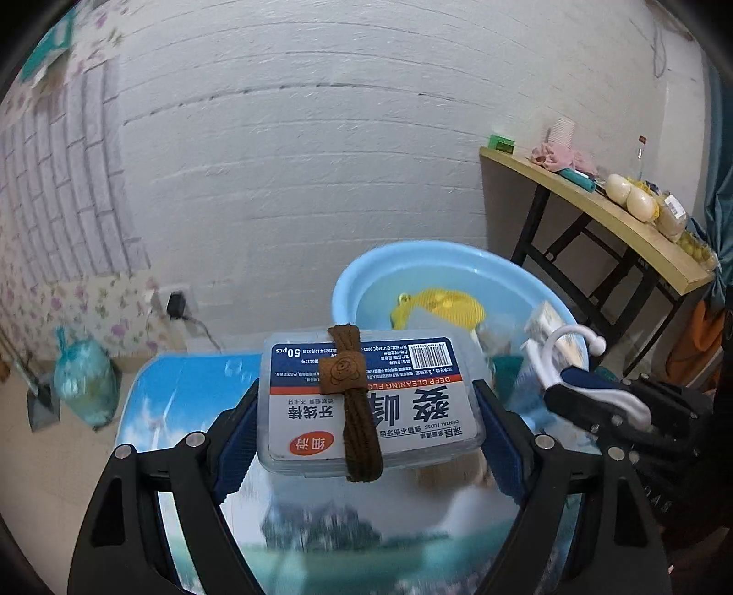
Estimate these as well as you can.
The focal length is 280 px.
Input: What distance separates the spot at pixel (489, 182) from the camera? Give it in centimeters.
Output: The camera is 68.3 centimeters from the spot at pixel (489, 182).
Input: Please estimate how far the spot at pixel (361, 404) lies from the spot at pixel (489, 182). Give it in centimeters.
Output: Around 78.7 centimeters.
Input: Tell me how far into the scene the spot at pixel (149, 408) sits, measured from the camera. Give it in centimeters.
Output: Somewhere near 22.5 centimeters.
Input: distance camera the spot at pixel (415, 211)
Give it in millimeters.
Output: The depth is 703 millimeters.
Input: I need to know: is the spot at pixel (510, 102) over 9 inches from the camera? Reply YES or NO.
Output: YES.
